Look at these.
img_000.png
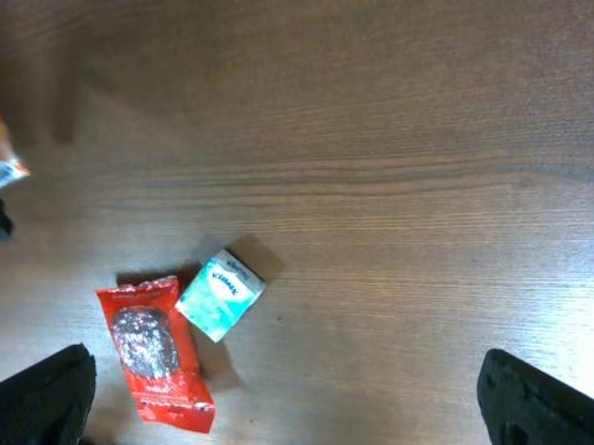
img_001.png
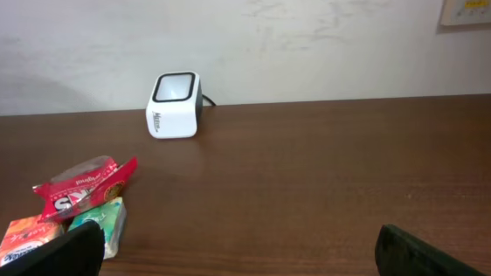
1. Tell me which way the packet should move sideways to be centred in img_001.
right
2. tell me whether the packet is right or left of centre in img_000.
left
